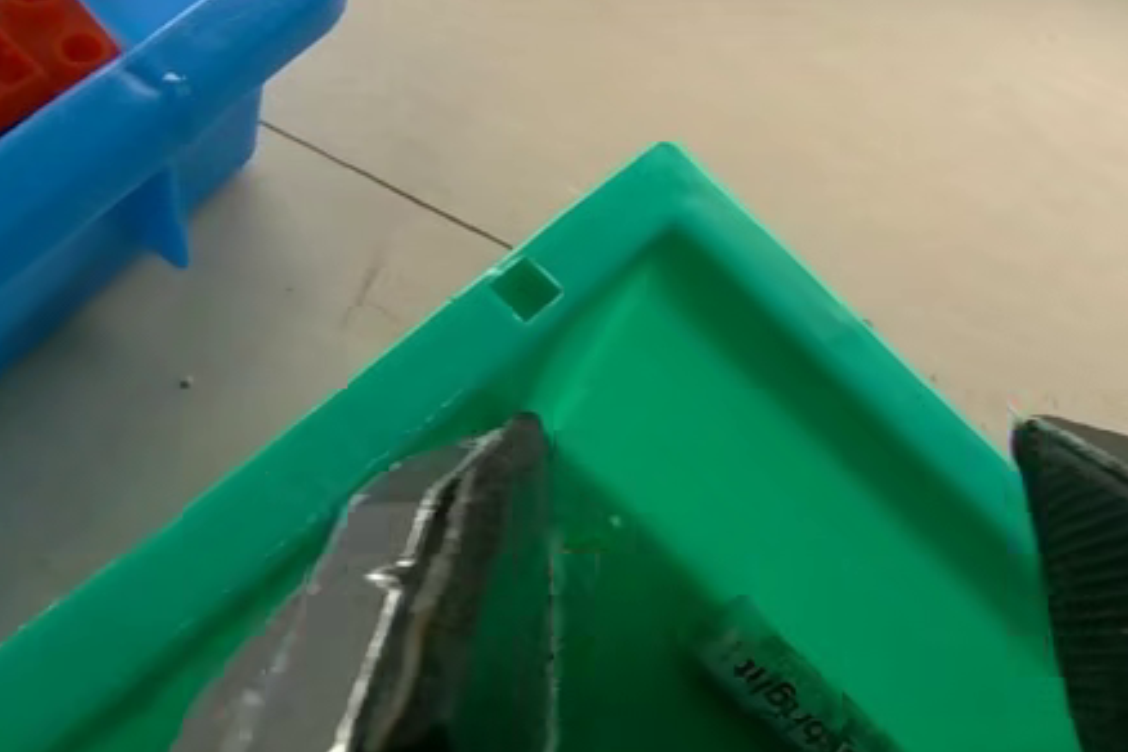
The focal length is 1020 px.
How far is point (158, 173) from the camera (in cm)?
14.8
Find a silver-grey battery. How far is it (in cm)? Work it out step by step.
Location: (804, 714)
Endpoints: (786, 745), (841, 688)
Apparent size = √((841 − 786)² + (745 − 688)²) = 79 px
Real size ≈ 1.3 cm
Depth = focal length × real size ÷ apparent size = 1020 × 1.3 ÷ 79 = 16.8 cm
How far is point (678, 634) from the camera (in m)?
0.177
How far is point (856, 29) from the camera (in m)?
0.276
